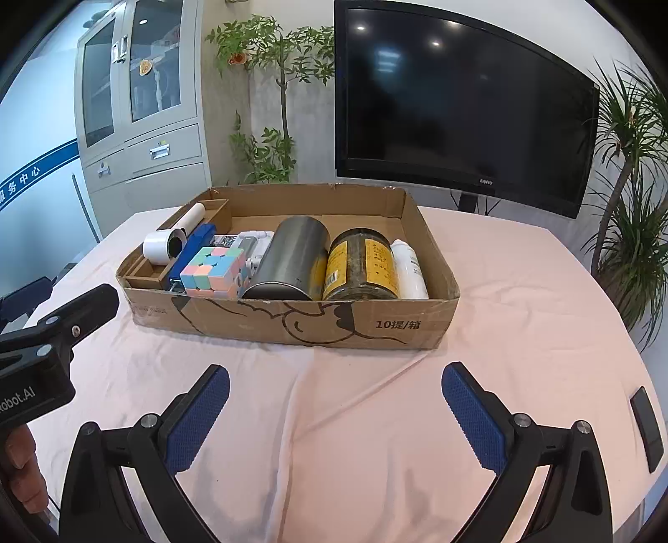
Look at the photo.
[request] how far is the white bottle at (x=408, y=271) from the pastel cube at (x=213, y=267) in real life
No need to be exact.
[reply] 0.26 metres
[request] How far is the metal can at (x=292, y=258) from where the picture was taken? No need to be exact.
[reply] 0.33 metres
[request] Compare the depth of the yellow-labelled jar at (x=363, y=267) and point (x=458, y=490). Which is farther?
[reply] The yellow-labelled jar at (x=363, y=267)
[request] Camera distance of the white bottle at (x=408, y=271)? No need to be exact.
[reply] 0.35 metres
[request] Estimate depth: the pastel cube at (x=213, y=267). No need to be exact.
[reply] 0.29 metres
